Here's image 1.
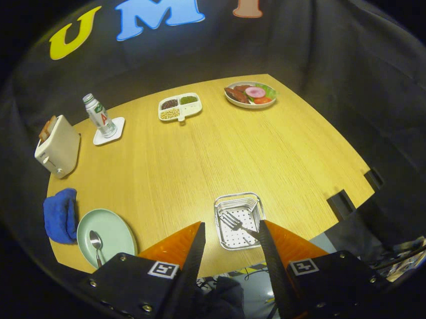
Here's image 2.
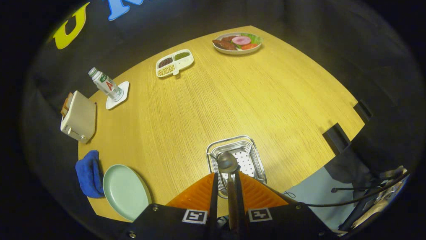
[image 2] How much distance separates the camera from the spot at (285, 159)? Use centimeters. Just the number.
24.2
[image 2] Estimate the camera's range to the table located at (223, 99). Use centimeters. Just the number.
37.1
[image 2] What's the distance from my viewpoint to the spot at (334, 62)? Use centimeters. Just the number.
38.0
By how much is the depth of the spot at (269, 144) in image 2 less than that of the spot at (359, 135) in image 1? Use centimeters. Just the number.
20.7
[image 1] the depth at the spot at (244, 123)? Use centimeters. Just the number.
51.5
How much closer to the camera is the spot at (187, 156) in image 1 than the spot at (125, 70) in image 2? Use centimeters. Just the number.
21.0
